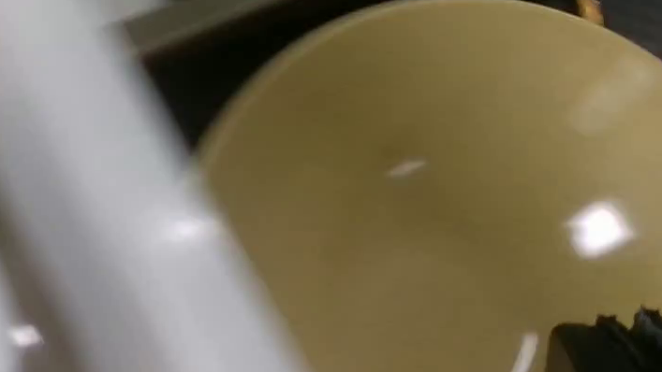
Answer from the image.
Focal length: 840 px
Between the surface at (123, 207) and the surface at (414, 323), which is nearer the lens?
Comparing how far the surface at (414, 323) and the surface at (123, 207) are from the camera, the nearer is the surface at (123, 207).

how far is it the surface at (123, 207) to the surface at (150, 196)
The direct distance between the surface at (123, 207) and the surface at (150, 196) works out to 0.7 centimeters.

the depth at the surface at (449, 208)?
Looking through the camera, the surface at (449, 208) is about 35.3 centimeters away.

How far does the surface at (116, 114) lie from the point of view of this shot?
Relative to the camera, the surface at (116, 114) sits at a depth of 19.8 centimeters.

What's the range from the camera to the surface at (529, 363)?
The surface at (529, 363) has a depth from the camera of 35.7 centimeters.

